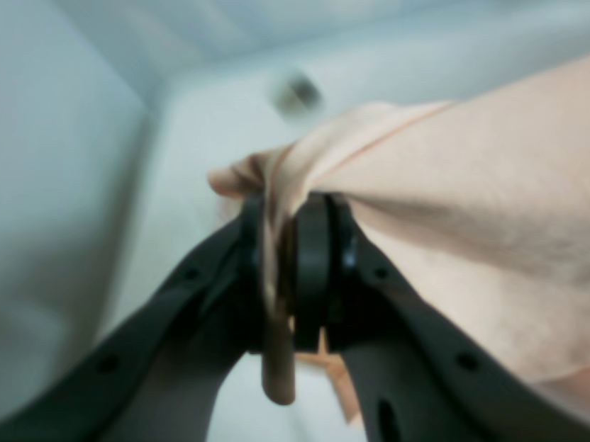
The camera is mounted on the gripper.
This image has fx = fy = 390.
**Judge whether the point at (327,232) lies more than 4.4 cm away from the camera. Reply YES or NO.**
YES

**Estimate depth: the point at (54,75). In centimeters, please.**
Its depth is about 52.2 cm.

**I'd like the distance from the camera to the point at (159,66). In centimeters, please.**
Around 59.4 cm.

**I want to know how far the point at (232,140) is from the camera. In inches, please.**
The depth is 21.9 in.

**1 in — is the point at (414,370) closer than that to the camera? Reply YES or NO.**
NO

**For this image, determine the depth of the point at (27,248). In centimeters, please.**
Depth: 49.8 cm.

